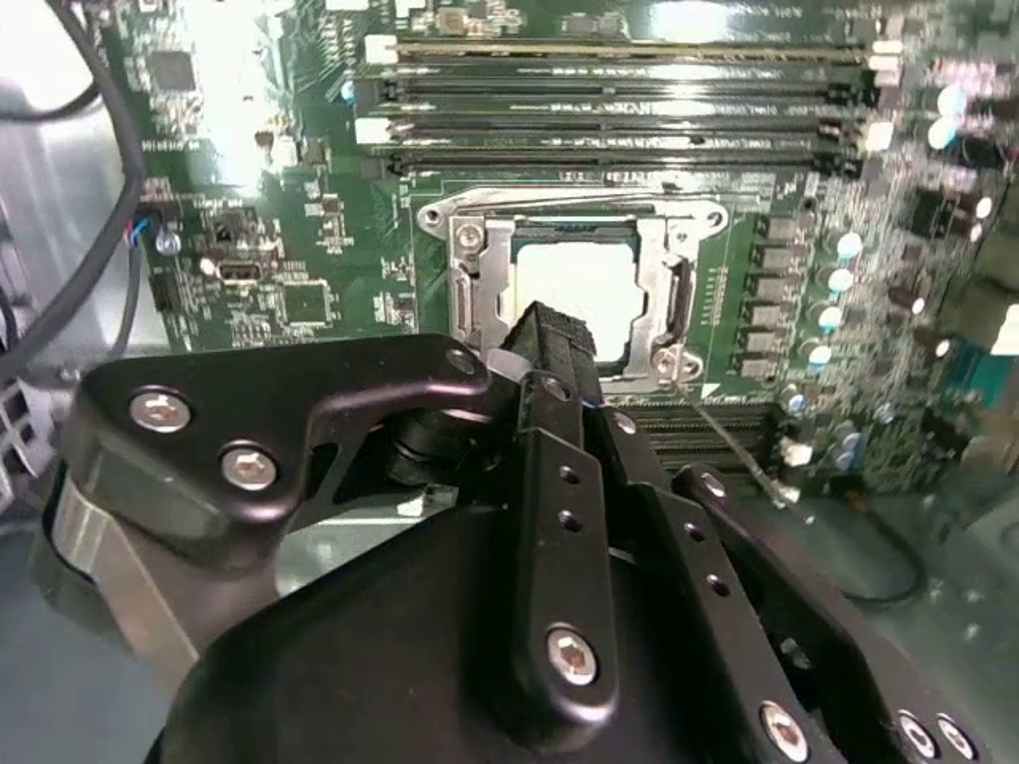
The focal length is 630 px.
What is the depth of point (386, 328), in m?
0.23
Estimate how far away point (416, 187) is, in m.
0.20
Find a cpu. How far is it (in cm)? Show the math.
Pixel: (593, 290)
Edges: (516, 263), (639, 313)
Size in pixels = sqrt((639 - 516)^2 + (313 - 263)^2) = 133 px
Actual size: about 4.7 cm
Depth = focal length * actual size / size in pixels = 630 * 4.7 / 133 = 22.3 cm
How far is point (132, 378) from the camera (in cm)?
7.4
